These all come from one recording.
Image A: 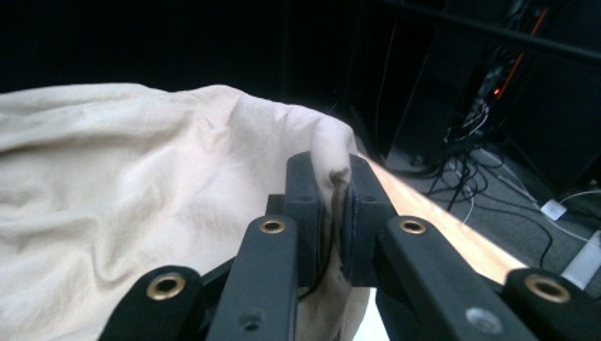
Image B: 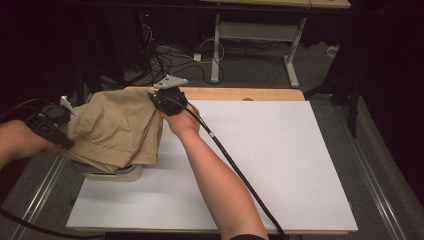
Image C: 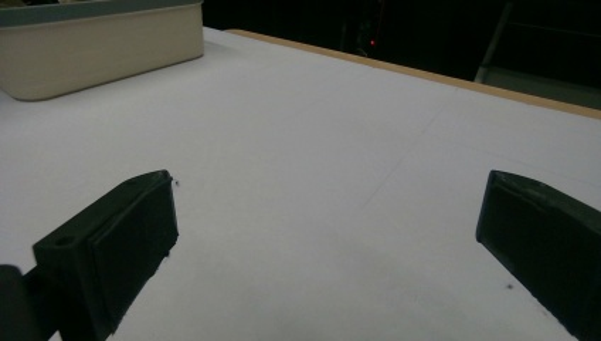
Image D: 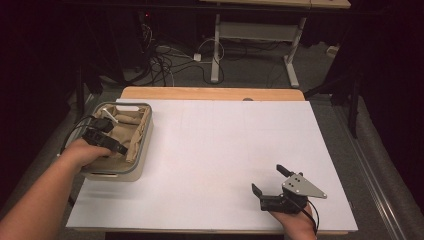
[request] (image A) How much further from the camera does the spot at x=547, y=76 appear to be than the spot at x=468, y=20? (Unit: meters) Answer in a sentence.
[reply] Seen from the camera, the spot at x=547, y=76 lies further off than the spot at x=468, y=20 by about 0.45 metres.
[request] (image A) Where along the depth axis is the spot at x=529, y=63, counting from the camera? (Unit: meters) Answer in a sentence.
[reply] The estimated depth of the spot at x=529, y=63 from the camera is 1.39 metres.
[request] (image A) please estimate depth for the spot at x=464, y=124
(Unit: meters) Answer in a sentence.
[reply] From where the picture was taken, the spot at x=464, y=124 is about 1.56 metres away.
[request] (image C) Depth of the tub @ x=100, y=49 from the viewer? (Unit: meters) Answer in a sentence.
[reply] The z-distance from the camera to the tub @ x=100, y=49 is 0.35 metres.
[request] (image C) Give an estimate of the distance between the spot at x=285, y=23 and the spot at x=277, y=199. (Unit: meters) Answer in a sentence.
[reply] The 3D distance between the spot at x=285, y=23 and the spot at x=277, y=199 comes to 1.36 metres.
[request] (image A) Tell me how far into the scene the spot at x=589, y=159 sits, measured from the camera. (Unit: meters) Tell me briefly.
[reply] The spot at x=589, y=159 sits 1.14 metres from the camera.
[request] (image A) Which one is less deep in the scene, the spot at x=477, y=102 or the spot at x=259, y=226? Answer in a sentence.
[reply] Of the spot at x=477, y=102 and the spot at x=259, y=226, the lower depth value goes to the spot at x=259, y=226.
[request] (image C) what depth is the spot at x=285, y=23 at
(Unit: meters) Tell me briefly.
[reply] The camera depth at the spot at x=285, y=23 is 1.39 metres.
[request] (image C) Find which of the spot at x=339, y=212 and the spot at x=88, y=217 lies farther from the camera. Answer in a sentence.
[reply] Between the spot at x=339, y=212 and the spot at x=88, y=217, the object deeper in the scene is the spot at x=339, y=212.
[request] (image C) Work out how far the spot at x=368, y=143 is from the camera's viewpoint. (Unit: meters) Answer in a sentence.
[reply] The camera is separated from the spot at x=368, y=143 by 0.28 metres.
